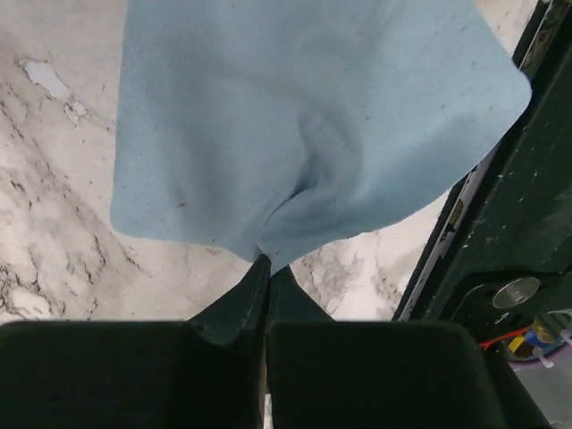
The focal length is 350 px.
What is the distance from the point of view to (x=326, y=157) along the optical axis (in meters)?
0.136

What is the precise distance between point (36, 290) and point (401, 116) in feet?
0.560

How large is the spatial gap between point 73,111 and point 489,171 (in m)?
0.174

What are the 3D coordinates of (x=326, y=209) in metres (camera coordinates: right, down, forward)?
(0.016, -0.004, 0.147)

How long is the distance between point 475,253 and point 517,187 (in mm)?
46

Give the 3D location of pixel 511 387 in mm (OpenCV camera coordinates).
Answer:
(151, 114, 235)

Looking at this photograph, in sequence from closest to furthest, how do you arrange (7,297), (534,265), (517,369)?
(7,297)
(534,265)
(517,369)

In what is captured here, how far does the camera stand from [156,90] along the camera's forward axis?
0.110m

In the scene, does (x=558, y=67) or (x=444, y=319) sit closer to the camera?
(x=558, y=67)

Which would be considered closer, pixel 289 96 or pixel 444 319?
pixel 289 96

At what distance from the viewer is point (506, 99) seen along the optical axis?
13.3 cm

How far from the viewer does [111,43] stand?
99 mm

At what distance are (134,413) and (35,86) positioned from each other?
111 mm

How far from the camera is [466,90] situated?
129mm

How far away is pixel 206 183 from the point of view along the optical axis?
13.5 centimetres

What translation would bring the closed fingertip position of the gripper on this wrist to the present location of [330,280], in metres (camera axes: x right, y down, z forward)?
(0.029, 0.014, 0.038)

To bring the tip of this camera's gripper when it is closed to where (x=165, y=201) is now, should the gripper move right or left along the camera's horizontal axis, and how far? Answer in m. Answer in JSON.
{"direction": "left", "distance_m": 0.041}

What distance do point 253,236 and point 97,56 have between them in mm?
84

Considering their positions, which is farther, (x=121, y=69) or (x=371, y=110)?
(x=371, y=110)

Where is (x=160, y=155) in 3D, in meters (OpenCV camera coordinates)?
(-0.046, -0.023, 0.124)

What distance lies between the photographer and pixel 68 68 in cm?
10.1

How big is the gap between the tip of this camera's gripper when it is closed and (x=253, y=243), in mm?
13

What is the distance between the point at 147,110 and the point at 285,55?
48 millimetres

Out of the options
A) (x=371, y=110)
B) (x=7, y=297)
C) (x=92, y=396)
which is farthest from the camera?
(x=7, y=297)

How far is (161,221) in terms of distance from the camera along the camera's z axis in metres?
0.142

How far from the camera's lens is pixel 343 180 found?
140 millimetres

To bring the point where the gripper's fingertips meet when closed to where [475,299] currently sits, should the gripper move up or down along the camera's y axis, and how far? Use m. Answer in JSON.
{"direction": "down", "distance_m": 0.033}
